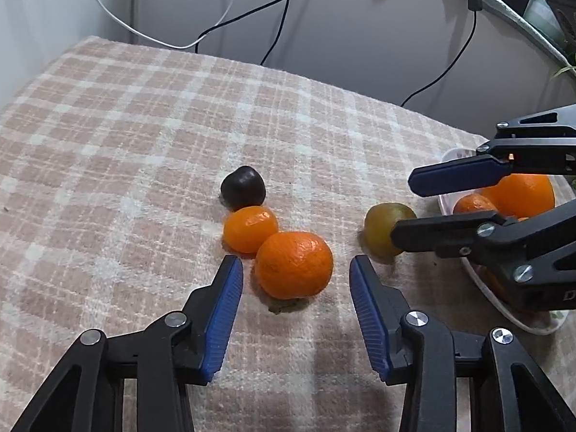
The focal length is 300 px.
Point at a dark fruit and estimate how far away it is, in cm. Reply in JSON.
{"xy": [242, 189], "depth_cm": 16.1}
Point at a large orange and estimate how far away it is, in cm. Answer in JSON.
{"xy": [295, 263], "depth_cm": 12.5}
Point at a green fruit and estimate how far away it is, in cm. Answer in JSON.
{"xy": [381, 219], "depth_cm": 16.4}
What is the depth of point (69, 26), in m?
0.219
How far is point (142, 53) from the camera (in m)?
0.247
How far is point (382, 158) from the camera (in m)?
0.246
